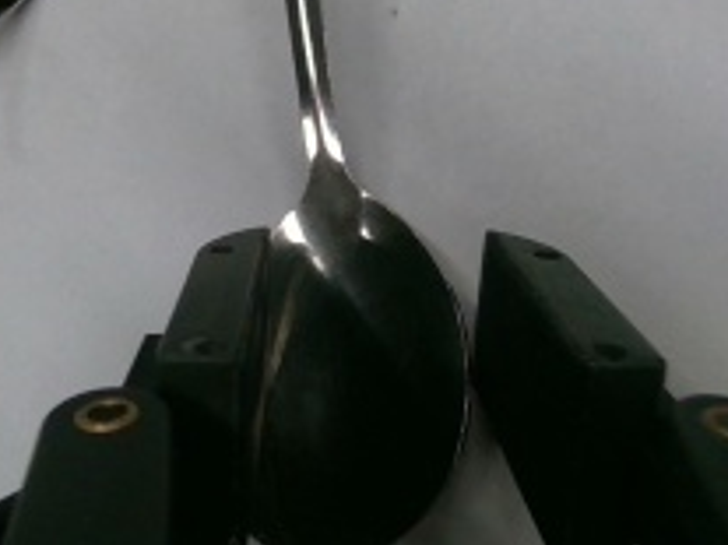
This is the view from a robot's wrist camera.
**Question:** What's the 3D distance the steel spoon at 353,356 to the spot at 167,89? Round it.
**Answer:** 6 centimetres

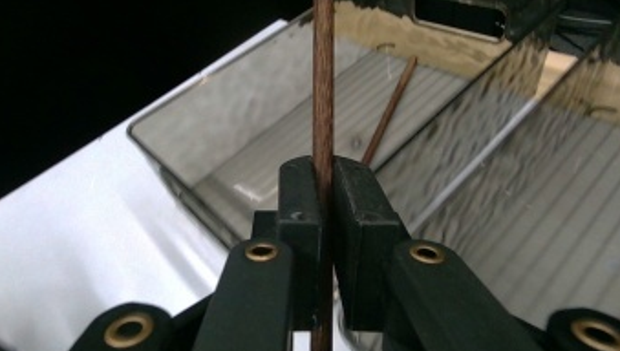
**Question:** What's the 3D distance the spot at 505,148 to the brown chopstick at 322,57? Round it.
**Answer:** 13 centimetres

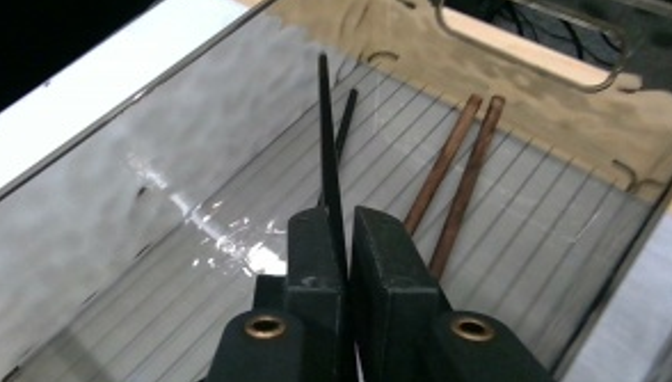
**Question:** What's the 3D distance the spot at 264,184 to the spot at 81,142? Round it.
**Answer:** 9 centimetres

